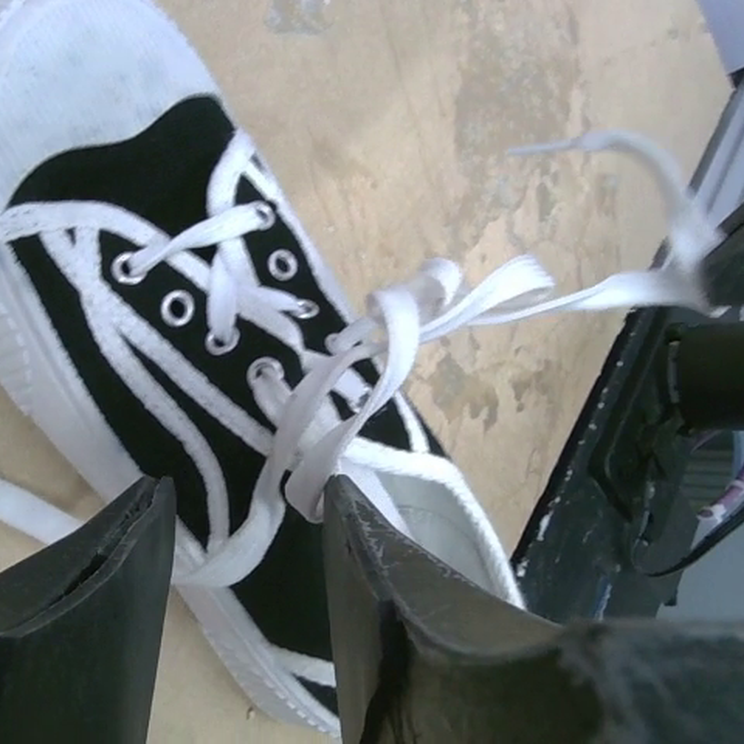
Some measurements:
> How far off is the shoe at (174, 341) from the hand's fingertips?
1. 1.8 in 2. 0.2 in 3. 0.4 in 4. 0.8 in
1
